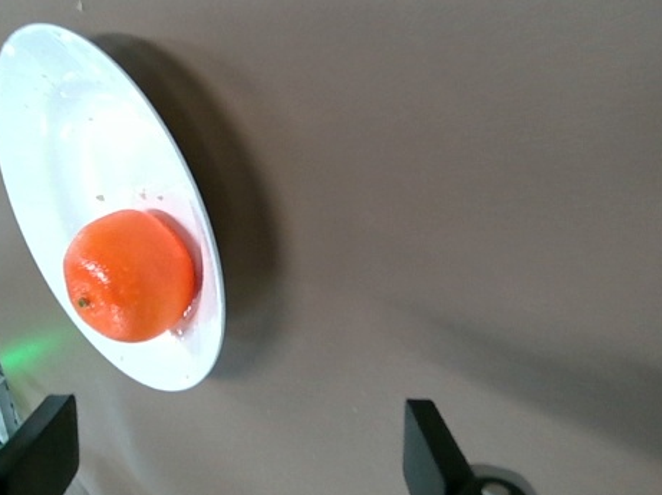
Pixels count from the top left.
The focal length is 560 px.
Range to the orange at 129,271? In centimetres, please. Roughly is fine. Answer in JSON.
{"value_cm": 28}
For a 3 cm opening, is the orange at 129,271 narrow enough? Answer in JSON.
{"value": false}
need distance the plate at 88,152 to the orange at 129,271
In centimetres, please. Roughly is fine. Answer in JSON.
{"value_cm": 11}
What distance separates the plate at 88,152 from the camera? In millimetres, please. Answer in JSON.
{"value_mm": 355}
